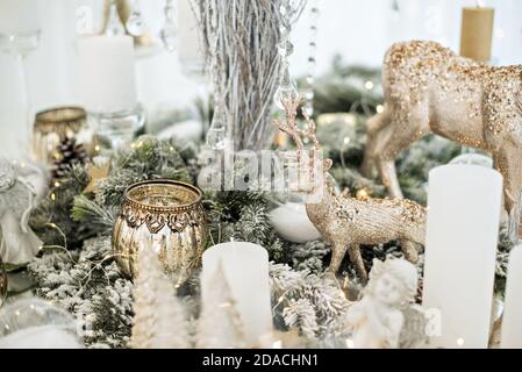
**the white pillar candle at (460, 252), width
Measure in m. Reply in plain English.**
0.07 meters, roughly.

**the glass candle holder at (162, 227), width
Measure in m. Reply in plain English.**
0.11 meters, roughly.

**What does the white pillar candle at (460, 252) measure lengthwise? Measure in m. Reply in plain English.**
Estimated 0.18 meters.

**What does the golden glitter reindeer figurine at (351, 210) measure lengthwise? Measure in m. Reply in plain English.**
Roughly 0.21 meters.

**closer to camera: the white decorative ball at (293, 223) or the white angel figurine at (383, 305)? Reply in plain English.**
Looks like the white angel figurine.

